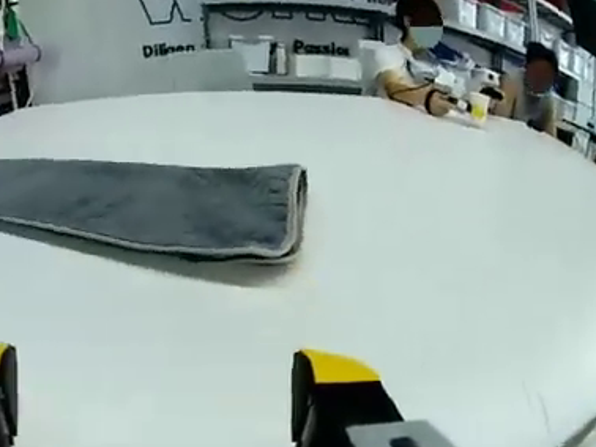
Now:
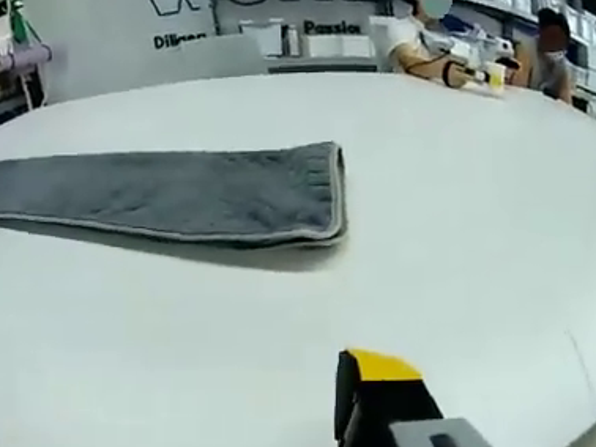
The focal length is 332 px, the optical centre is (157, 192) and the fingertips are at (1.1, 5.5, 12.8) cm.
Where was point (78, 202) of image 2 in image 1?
[48, 206]
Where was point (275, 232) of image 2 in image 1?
[226, 247]
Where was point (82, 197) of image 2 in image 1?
[53, 202]
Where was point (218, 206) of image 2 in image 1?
[179, 219]
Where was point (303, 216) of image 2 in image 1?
[259, 234]
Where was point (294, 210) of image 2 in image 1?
[251, 227]
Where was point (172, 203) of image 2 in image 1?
[136, 214]
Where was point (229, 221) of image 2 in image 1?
[187, 234]
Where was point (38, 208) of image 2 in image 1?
[11, 209]
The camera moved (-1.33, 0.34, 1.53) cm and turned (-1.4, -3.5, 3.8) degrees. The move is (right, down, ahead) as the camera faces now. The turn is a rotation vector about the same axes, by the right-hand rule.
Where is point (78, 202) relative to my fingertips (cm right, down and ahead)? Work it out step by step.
Match in image 1: (48, 206)
Lens distortion: small
With the camera's turn undone = (48, 206) rotated by (1.4, 3.5, -3.8) degrees = (71, 204)
Disparity in x = 71 - 78 = -7 px, too small to triangulate
Estimated depth: about 34.8 cm
Right of the camera: about -8.5 cm
Down from the camera: about 1.1 cm
Offset = (right, down, depth) - fingertips = (-8.5, 1.1, 34.8) - (1.1, 5.5, 12.8) = (-9.6, -4.4, 22.0) cm
If I closed now, would that point be between the fingertips? no
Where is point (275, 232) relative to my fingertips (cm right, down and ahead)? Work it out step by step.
Match in image 1: (226, 247)
Lens distortion: too large to triangulate
Estimated depth: about 23.0 cm
Right of the camera: about 8.6 cm
Down from the camera: about 2.9 cm
Offset = (right, down, depth) - fingertips = (8.6, 2.9, 23.0) - (1.1, 5.5, 12.8) = (7.5, -2.6, 10.2) cm
If I closed now, would that point be between the fingertips? no
